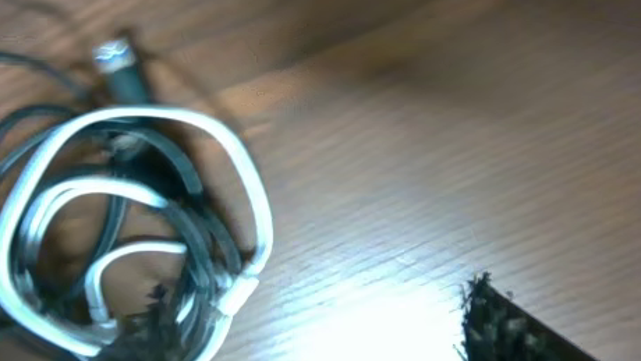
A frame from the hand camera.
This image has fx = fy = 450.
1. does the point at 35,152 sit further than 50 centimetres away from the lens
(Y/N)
N
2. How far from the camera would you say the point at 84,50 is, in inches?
About 8.5 inches.
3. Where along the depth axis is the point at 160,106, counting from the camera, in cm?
21.0 centimetres.
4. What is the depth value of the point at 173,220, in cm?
Roughly 20.2 centimetres from the viewpoint.
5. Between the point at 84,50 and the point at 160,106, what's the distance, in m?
Around 0.049 metres.
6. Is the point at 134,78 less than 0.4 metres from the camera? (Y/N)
Y
